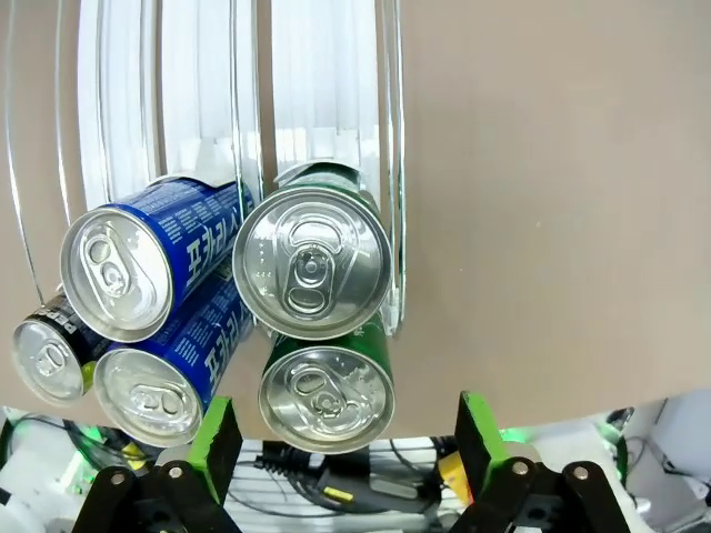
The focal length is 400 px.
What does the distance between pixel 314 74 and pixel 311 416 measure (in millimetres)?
194

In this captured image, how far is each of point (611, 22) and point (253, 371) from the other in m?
0.389

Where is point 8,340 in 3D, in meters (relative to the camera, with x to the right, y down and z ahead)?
(-0.353, 0.065, 0.298)

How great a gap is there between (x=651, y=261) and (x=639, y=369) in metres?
0.111

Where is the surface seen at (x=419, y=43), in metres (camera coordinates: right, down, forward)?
(0.040, -0.148, 0.226)

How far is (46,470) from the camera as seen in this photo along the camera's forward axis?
16.87 inches

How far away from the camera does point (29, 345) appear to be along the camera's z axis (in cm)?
15.8

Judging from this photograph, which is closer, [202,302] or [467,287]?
[202,302]

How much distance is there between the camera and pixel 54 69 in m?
0.217

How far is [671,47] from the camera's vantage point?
0.218 meters

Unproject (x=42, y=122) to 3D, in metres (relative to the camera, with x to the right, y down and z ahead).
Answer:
(-0.244, -0.120, 0.231)

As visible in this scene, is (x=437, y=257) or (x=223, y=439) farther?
(x=437, y=257)

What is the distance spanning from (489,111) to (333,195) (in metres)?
0.174

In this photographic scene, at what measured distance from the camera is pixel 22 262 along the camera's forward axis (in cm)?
27.0

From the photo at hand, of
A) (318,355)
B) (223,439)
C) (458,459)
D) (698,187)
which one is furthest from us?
(458,459)

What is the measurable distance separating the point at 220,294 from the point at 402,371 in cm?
16.5

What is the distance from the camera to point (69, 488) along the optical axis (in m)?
0.446

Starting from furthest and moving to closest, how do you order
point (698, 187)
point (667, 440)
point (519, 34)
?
point (667, 440), point (698, 187), point (519, 34)

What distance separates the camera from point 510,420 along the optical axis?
0.329 metres

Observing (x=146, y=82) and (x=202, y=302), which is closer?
(x=202, y=302)

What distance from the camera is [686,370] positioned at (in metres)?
0.322

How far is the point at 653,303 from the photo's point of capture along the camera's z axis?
29.4 centimetres
